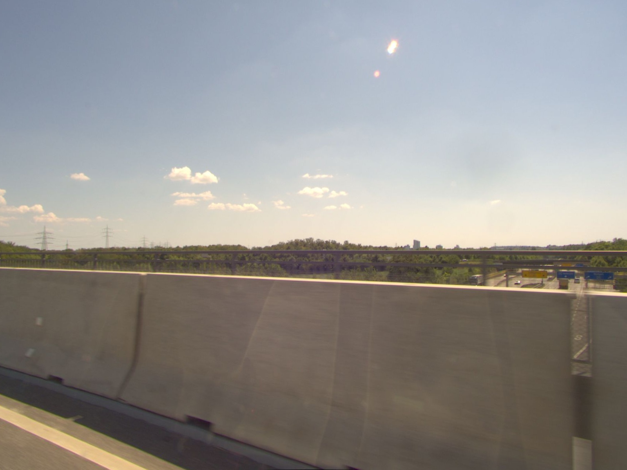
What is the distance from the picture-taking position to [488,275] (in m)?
4.86

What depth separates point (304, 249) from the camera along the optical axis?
20.4 ft

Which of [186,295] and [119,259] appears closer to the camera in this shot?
[186,295]

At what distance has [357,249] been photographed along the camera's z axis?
5746 mm

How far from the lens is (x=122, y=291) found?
3835mm

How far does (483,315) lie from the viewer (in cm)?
6268

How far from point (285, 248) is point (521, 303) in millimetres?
3613

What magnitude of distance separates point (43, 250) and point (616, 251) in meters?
11.8

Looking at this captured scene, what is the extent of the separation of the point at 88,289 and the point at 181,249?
3.53 meters

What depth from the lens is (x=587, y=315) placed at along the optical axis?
4.19 meters

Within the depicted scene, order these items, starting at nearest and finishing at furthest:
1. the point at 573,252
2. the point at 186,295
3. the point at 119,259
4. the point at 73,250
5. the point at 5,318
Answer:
the point at 186,295 → the point at 573,252 → the point at 5,318 → the point at 119,259 → the point at 73,250

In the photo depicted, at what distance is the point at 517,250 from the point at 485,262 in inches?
15.6

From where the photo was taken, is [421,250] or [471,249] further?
[421,250]

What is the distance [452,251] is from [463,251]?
0.13 metres

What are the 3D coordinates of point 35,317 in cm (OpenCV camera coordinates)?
(-334, 95, 456)

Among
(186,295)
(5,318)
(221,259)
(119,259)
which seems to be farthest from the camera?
(119,259)

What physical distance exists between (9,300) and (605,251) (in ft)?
23.5

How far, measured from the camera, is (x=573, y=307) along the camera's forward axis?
4.34 m

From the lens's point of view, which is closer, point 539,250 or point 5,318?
point 539,250

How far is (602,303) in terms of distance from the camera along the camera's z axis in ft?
14.0

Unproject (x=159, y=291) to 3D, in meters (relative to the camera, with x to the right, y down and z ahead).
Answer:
(-1.44, 0.51, 3.57)

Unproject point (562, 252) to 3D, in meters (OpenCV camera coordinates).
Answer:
(2.87, 0.19, 4.46)

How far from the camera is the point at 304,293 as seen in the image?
633 cm
